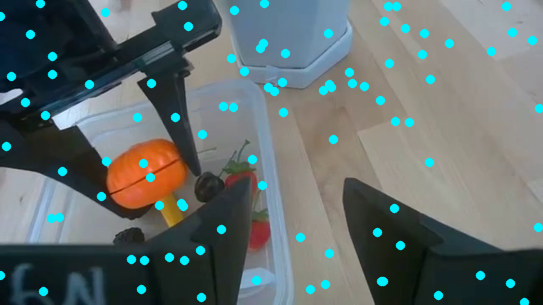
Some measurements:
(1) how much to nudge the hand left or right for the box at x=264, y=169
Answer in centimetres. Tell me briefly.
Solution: I'd say 1.4cm left.
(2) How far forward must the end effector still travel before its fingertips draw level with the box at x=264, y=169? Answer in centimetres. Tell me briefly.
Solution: About 5.0cm, forward only.
